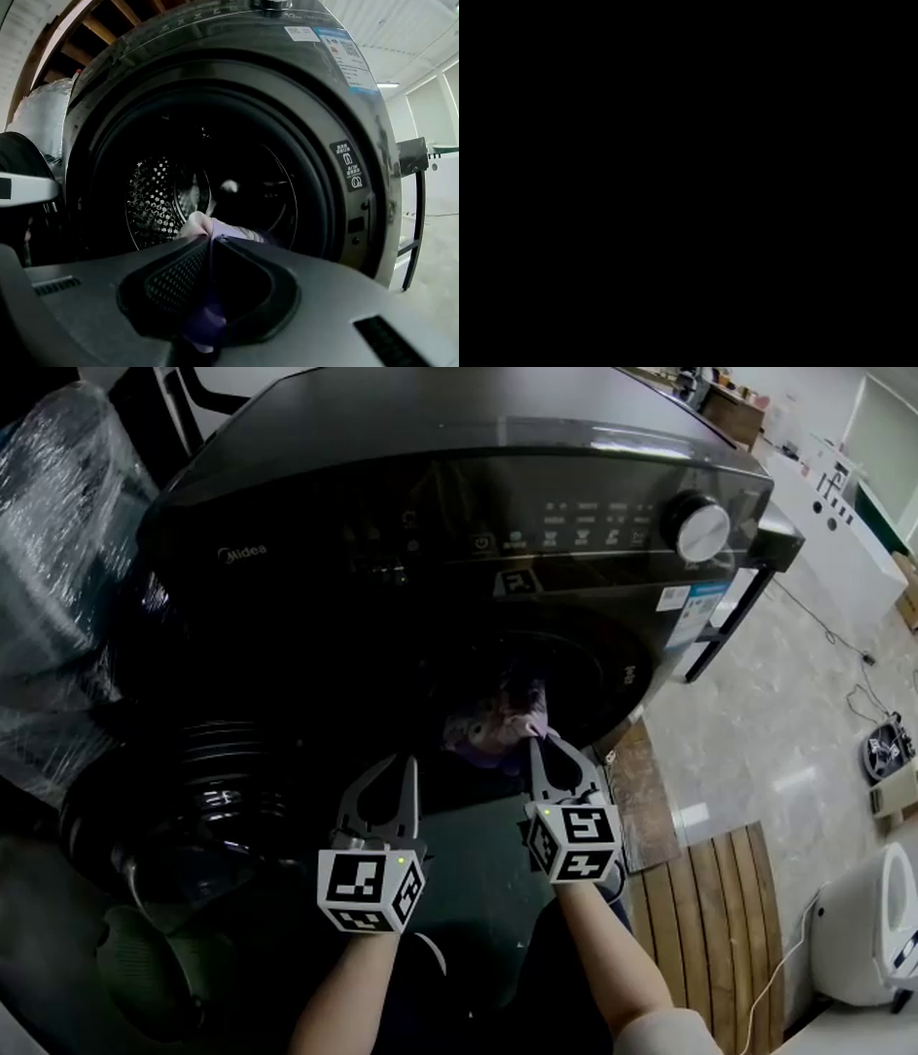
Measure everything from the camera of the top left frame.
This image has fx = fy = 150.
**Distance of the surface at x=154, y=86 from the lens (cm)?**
15.6 centimeters

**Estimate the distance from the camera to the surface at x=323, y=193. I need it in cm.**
14.5 centimeters

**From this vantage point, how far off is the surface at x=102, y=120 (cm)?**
17.5 centimeters

